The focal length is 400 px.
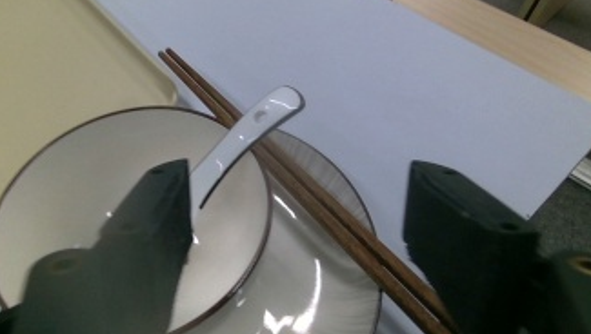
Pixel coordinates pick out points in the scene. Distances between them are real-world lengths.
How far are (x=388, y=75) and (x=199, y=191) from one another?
20.4 centimetres

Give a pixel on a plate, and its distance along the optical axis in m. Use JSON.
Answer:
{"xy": [306, 307], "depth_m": 0.197}

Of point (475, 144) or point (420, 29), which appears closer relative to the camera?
point (475, 144)

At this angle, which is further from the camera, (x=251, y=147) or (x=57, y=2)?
(x=57, y=2)

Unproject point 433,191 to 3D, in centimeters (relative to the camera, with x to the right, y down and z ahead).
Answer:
(3.0, 0.5, 8.8)

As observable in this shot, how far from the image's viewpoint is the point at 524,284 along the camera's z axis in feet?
0.242

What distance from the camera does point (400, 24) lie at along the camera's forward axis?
36.2 cm

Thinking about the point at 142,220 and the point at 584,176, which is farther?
the point at 584,176

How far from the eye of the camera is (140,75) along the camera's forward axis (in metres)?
0.305

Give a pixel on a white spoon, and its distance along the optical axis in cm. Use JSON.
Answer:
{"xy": [246, 140], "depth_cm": 17.2}

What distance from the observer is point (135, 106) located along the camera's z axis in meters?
0.285

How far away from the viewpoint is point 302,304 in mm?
198

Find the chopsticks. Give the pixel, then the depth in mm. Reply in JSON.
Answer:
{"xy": [306, 195], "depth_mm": 211}

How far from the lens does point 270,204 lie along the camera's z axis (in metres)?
0.164

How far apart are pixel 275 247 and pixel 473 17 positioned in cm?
33.4

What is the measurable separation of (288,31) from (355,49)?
6.2cm

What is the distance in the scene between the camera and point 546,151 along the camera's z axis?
281 millimetres

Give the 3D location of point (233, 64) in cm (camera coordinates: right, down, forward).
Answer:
(-5.1, -8.4, 32.1)

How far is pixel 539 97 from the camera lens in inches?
12.36

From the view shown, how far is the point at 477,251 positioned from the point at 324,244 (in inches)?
5.65

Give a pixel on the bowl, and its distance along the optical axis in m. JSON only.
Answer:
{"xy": [73, 218], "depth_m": 0.178}
